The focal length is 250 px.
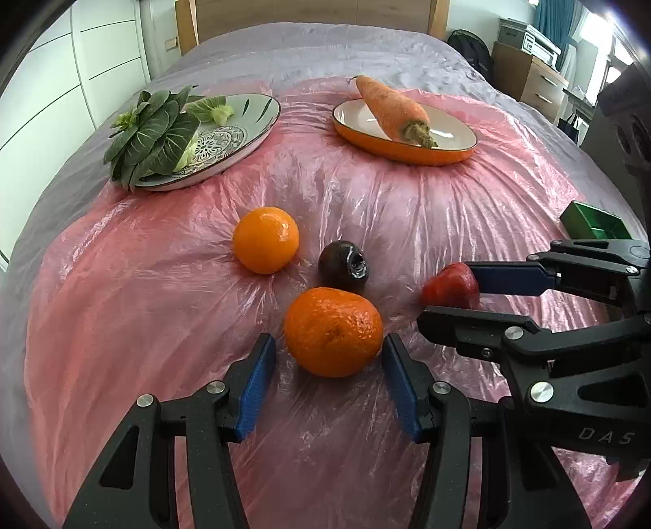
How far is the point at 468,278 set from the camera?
0.111 m

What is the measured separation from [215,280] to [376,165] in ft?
0.533

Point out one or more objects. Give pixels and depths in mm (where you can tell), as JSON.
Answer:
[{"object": "plum", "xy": [343, 267], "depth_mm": 124}, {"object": "small orange", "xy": [265, 240], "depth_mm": 126}, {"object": "plastic sheet", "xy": [163, 285], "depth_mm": 120}, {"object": "apple", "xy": [450, 291], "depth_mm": 111}, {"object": "big orange", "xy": [333, 332], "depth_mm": 95}, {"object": "bed", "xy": [326, 53]}]

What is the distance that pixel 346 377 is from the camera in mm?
109

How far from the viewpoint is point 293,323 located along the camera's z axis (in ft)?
0.332

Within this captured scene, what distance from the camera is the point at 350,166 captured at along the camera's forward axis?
195 mm

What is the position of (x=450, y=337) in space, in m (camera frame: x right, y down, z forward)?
(0.053, 0.027, 0.094)

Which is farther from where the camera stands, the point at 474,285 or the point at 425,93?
the point at 425,93

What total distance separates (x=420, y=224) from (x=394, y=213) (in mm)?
19

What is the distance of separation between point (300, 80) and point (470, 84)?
67.9cm

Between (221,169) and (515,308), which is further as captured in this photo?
(221,169)

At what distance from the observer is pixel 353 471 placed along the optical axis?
0.081 m

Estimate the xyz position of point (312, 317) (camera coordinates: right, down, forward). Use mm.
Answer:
(-5, 17, 98)

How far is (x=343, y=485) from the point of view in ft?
0.254

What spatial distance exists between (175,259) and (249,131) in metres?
0.196

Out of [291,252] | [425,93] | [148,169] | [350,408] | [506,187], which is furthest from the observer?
[425,93]

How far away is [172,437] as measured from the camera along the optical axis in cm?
6.1

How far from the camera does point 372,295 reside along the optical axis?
134 mm
